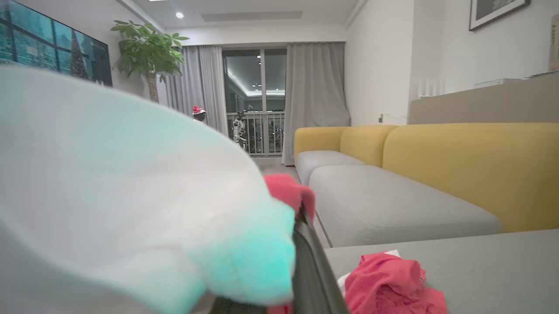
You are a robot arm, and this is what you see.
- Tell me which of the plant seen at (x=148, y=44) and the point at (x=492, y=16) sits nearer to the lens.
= point at (x=492, y=16)
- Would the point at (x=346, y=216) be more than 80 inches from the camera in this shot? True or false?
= False
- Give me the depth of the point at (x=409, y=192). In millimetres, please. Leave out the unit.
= 1008
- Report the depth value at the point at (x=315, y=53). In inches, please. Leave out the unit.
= 150.3
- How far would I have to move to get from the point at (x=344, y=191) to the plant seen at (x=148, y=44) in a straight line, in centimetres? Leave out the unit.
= 299.3
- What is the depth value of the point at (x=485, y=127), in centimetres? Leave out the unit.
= 96.3
